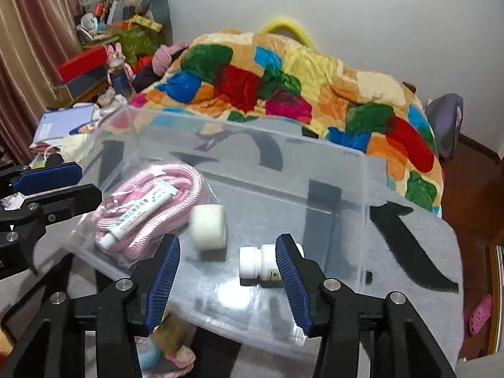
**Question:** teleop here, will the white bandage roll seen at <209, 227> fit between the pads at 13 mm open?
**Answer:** no

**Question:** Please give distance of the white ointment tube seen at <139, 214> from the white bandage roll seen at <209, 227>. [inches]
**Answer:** That's roughly 2.4 in.

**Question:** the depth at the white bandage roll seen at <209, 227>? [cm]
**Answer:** 17.5 cm, roughly.

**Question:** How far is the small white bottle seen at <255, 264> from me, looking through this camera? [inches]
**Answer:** Roughly 6.4 in from the viewpoint.

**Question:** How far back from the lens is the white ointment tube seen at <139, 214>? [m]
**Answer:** The depth is 0.187 m.

